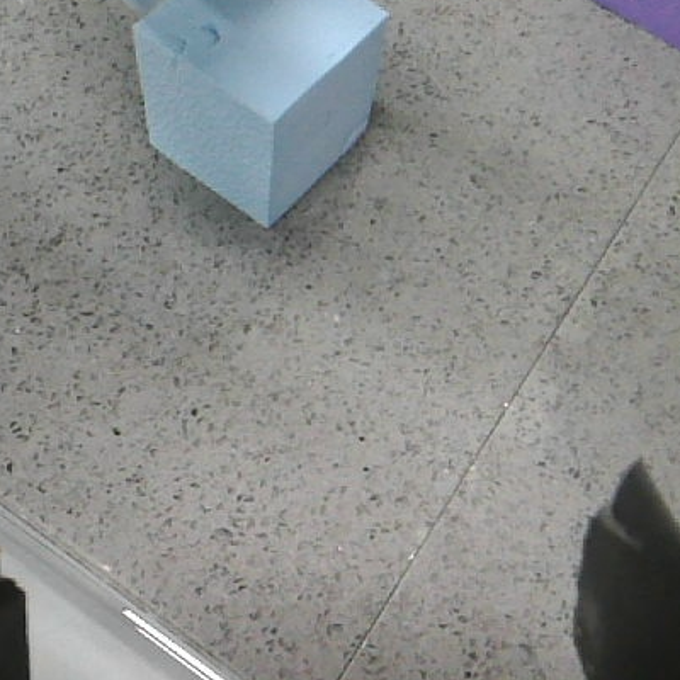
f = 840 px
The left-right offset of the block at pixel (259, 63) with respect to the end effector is 1.0 cm to the left.
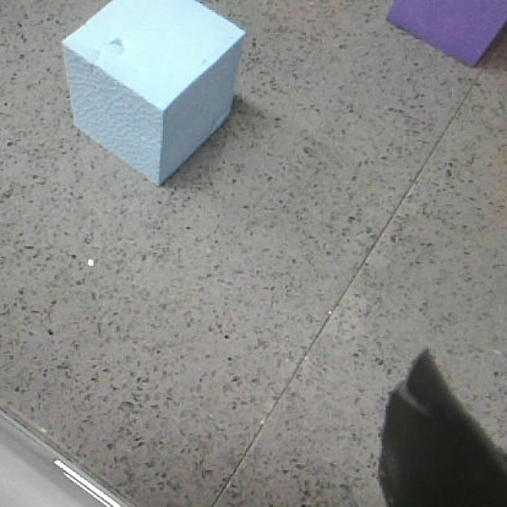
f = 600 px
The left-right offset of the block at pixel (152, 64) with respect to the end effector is 1.1 cm to the left.
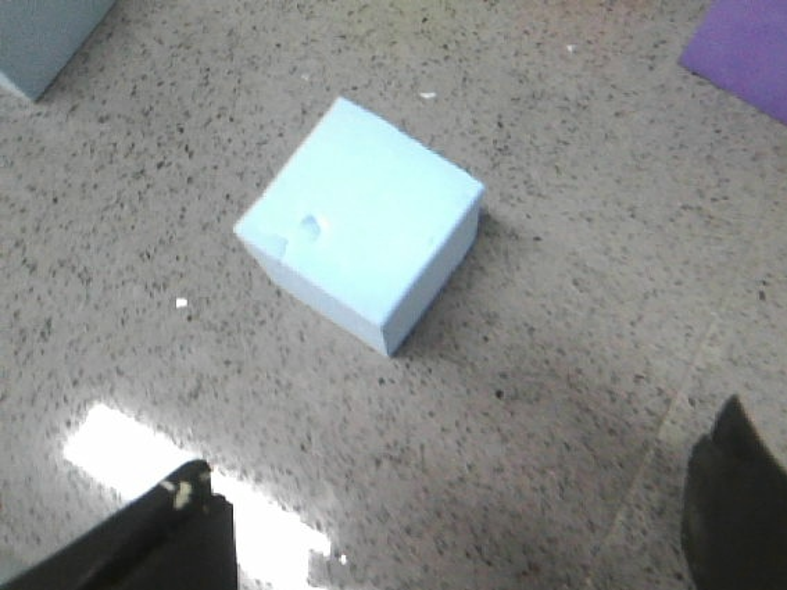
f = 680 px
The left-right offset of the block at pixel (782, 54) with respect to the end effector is 13.1 cm to the right.
